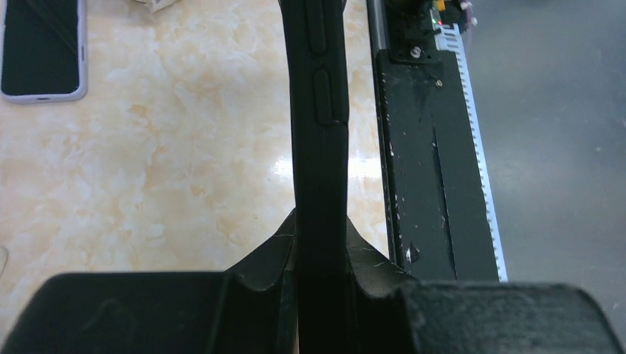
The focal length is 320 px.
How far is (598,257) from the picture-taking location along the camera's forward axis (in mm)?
397

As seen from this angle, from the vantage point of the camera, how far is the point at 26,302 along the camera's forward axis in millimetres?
32

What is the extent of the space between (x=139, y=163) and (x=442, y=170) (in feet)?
1.137

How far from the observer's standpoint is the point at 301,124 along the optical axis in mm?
69

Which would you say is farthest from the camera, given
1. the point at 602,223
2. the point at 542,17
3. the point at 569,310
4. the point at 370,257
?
the point at 542,17

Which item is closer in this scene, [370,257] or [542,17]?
[370,257]

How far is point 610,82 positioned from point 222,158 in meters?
0.588

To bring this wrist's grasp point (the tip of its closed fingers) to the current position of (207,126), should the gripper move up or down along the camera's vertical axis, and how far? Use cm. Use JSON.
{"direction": "up", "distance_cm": 7.6}

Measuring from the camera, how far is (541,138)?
0.435m

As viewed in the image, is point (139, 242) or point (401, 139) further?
point (401, 139)

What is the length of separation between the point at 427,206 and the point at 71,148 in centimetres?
39.2

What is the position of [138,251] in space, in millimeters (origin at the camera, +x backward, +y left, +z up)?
(-310, 176, -73)

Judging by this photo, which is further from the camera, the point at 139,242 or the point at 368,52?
the point at 368,52

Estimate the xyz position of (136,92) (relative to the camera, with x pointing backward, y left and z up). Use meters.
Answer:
(-0.355, 0.204, 0.095)

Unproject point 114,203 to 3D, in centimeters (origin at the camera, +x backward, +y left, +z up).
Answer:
(-31.8, 20.5, -2.6)

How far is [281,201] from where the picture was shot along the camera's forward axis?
35.1 cm

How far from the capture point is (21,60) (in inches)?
13.05

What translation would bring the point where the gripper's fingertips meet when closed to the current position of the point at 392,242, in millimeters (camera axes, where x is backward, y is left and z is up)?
(-212, -84, -55)

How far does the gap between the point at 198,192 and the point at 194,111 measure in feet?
0.310

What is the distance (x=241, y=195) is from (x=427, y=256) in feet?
0.717

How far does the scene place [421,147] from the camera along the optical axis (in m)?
0.399

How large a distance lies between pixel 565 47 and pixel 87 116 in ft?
2.193

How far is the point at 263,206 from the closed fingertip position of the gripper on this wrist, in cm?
20.5

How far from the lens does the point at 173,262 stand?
31.3 centimetres

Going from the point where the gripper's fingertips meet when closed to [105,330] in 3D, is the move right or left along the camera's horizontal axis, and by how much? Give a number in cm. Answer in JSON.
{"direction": "left", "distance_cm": 2.1}

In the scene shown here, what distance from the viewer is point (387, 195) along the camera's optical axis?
377 mm

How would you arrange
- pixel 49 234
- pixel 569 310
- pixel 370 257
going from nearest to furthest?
pixel 569 310 → pixel 370 257 → pixel 49 234
